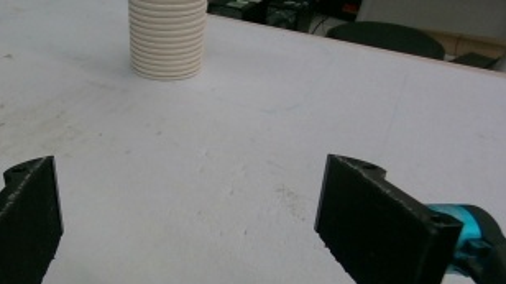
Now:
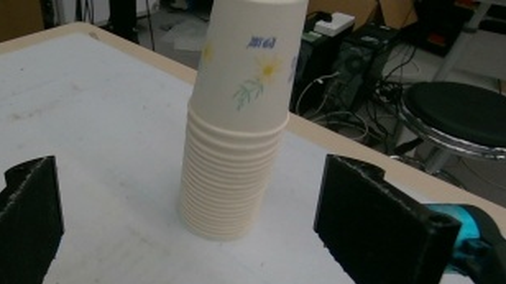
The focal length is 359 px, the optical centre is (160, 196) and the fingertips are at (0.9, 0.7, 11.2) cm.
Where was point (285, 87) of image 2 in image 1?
out of view
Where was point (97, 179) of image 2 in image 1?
[51, 58]
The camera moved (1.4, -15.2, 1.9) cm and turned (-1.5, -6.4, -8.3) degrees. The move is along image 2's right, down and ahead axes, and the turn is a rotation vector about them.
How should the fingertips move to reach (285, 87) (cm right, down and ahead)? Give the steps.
Same point in image 1: out of view, so can't triangulate
Depth by eye ~ 22.1 cm
Right of the camera = (x - centre x) * depth / focal length = (285 - 160) * 22.1 / 359 = 7.7 cm
Down from the camera = (y - centre y) * depth / focal length = (87 - 196) * 22.1 / 359 = -6.7 cm
From the fingertips = (right, down, depth) - fingertips = (7.7, -6.7, 22.1) - (0.9, 0.7, 11.2) = (6.8, -7.4, 10.9) cm
Between the fingers? no
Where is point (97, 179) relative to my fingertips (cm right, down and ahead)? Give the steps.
Same point in image 1: (51, 58)
Lens distortion: small
With the camera's turn undone = (51, 58) rotated by (1.5, 6.4, 8.3) degrees = (114, 39)
Disparity in y = 39 - 179 = -140 px
Pixels from centre = 39 - 196 = -157 px
Depth = (focal length * move down - pixels from centre * move ahead) / disparity = (359 * (-15.2) - (-157) * 1.9) / (-140) = (-5456.8 - (-298.3)) / (-140) = -5158.5 / (-140) = 36.8 cm
Right of the camera = (x - centre x) * depth / focal length = (97 - 160) * 36.8 / 359 = -6.5 cm
Down from the camera = (y - centre y) * depth / focal length = (179 - 196) * 36.8 / 359 = -1.7 cm
From the fingertips = (right, down, depth) - fingertips = (-6.5, -1.7, 36.8) - (0.9, 0.7, 11.2) = (-7.4, -2.4, 25.6) cm
Between the fingers? no
